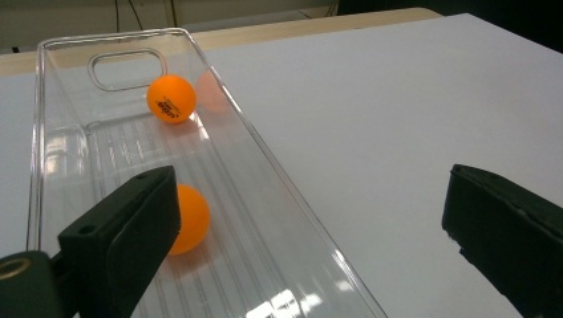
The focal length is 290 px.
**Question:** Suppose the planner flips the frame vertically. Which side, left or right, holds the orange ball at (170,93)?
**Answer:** Left.

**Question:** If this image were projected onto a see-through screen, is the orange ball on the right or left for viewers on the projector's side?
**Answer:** Left.

